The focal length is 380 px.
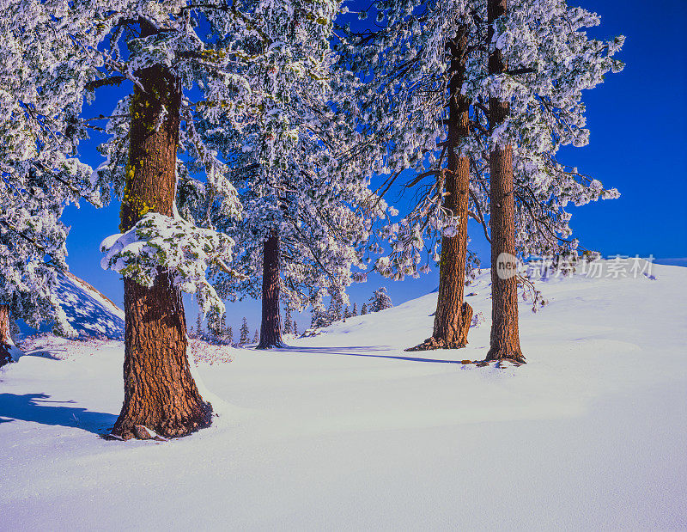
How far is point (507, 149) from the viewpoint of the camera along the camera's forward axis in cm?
758

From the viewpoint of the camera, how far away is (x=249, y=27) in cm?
473

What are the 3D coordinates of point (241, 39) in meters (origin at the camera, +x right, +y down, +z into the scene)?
(-1.37, -3.06, 5.07)

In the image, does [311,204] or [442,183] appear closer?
[442,183]

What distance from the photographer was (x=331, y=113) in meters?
14.2

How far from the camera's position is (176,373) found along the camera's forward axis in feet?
14.3

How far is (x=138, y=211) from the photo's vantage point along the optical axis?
4.41 metres

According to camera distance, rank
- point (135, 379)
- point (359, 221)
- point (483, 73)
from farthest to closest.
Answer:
point (359, 221) → point (483, 73) → point (135, 379)

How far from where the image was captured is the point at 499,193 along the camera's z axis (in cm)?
753

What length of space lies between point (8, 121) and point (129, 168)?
3.82m

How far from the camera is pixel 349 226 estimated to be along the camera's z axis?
14.8 meters

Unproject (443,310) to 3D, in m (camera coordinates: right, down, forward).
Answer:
(2.58, 1.15, 9.70)

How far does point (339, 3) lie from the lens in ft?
26.9

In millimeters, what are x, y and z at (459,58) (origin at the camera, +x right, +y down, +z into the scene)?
(3048, -5461, 9914)

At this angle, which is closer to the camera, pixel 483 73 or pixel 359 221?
pixel 483 73

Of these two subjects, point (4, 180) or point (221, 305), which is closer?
point (221, 305)

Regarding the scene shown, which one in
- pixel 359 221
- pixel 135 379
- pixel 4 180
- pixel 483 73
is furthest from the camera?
pixel 359 221

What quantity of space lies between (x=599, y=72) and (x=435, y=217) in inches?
171

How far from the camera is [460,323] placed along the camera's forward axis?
9711 mm

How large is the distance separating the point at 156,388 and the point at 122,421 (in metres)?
0.50

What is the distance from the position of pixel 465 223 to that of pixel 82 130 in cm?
851

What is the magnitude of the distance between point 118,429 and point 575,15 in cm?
1191

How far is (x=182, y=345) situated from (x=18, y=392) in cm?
459
